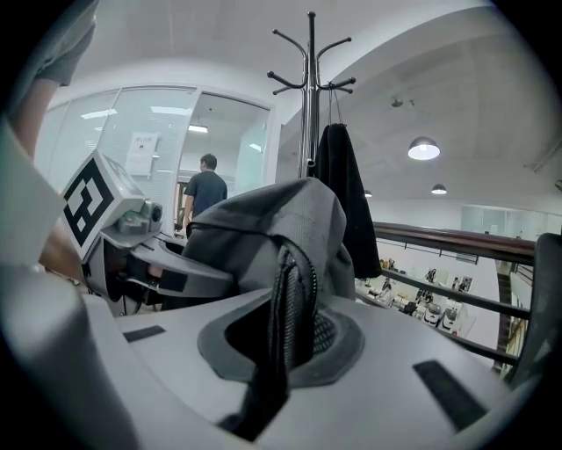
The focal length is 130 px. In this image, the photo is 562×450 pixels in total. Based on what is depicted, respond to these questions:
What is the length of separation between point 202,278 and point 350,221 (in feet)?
0.799

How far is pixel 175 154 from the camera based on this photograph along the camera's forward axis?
106.3 cm

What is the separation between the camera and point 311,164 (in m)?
0.291

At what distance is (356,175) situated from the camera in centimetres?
23.2

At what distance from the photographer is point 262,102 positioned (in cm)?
134.5

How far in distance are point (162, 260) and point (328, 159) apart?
1.021 ft

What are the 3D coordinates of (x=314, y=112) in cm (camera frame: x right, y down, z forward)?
(8.3, -30.8, 29.6)

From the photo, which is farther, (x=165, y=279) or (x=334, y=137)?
(x=334, y=137)

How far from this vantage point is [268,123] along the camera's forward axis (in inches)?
56.81

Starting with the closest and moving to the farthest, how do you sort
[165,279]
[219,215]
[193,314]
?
[193,314]
[165,279]
[219,215]

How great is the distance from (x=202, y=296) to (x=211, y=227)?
0.075 meters

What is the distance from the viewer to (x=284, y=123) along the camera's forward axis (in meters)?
1.503

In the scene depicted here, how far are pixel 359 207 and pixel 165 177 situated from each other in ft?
5.523

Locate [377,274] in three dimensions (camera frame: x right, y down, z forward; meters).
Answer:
(0.180, 0.099, 0.219)

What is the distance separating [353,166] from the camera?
9.21 inches

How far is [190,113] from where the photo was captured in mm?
1038

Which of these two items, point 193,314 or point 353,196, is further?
point 353,196
